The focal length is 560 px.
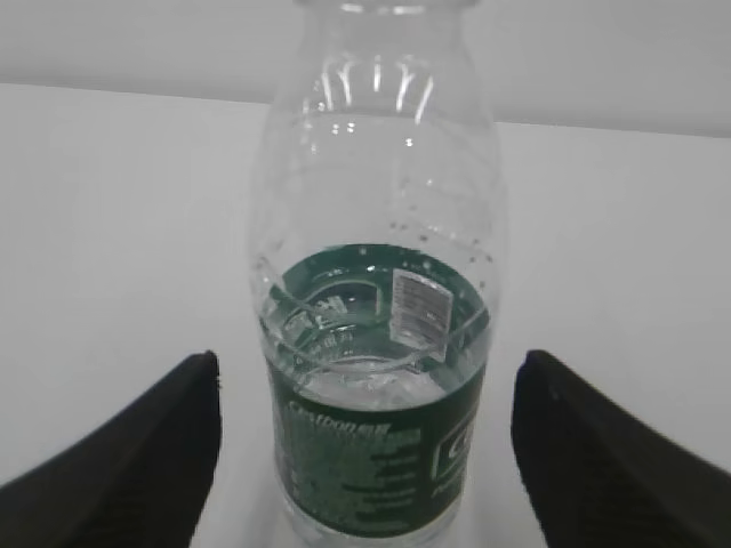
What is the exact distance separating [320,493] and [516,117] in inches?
14.05

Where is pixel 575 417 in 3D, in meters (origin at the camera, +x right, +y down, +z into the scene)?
(0.033, 0.026, 0.090)

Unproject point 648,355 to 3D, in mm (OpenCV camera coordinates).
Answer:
(115, 42, 232)

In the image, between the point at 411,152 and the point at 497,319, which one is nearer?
the point at 497,319

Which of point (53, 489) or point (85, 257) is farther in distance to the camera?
point (85, 257)

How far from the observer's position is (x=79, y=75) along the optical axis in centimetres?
45.3

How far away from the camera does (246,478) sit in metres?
0.19

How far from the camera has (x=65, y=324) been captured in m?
0.24

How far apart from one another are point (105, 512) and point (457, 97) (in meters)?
0.40

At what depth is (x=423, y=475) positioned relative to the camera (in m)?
0.14

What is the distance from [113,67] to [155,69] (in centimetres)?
3.5

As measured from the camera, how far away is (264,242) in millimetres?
292

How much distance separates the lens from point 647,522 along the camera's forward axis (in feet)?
0.23

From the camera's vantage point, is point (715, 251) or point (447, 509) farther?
point (715, 251)

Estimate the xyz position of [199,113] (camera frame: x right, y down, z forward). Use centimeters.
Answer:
(-12.5, -10.3, 41.5)

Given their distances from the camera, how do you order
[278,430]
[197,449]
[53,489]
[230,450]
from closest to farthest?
[53,489] → [197,449] → [278,430] → [230,450]

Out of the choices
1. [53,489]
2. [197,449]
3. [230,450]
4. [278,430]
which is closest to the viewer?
[53,489]

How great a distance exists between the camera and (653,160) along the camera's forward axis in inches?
14.36

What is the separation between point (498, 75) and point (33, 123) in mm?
334

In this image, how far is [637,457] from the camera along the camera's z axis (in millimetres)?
78

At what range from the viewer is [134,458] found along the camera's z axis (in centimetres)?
7.8

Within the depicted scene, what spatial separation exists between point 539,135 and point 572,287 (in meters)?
0.16

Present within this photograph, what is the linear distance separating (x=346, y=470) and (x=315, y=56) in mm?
351
